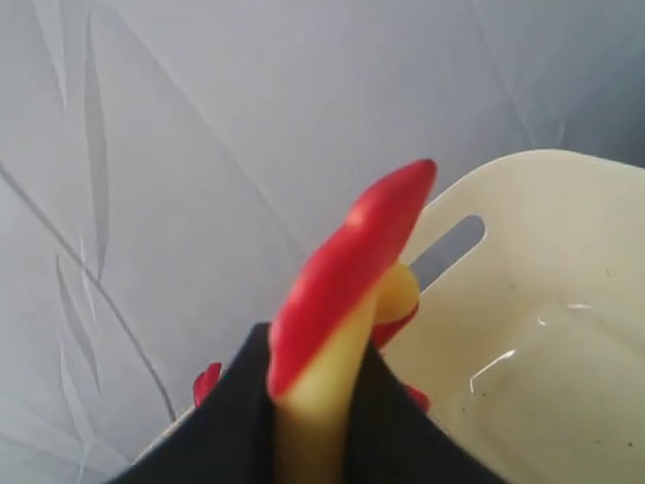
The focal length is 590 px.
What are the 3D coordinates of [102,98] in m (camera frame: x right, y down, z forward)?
(-0.144, -0.094, 0.379)

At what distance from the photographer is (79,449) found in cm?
51.3

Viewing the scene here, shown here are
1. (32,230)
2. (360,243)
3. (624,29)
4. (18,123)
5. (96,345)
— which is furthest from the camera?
(624,29)

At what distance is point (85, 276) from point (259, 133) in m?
0.166

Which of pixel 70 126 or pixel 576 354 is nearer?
pixel 70 126

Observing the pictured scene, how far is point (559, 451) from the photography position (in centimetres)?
39.9

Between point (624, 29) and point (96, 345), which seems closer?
point (96, 345)

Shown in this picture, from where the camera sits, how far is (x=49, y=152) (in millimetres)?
381

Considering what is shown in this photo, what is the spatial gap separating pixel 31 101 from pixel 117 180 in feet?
0.248

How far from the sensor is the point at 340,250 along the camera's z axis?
0.104m

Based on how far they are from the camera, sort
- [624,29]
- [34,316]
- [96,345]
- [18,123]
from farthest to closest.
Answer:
[624,29]
[96,345]
[34,316]
[18,123]

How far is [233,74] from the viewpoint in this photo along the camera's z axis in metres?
0.410

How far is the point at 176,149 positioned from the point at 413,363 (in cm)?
23.0

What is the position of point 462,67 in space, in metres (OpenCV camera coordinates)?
(0.124, -0.154, 0.519)

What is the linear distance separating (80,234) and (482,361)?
31.3cm

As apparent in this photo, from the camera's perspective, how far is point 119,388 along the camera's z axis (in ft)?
1.632

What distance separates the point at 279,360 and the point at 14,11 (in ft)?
1.088

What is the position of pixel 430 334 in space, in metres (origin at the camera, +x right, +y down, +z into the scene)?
(0.077, 0.066, 0.432)

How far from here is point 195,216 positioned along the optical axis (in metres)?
0.450

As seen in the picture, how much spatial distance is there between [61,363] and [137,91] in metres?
0.223

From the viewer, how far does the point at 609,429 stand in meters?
0.390

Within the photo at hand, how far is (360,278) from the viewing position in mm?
102

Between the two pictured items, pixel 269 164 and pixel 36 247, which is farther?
pixel 269 164
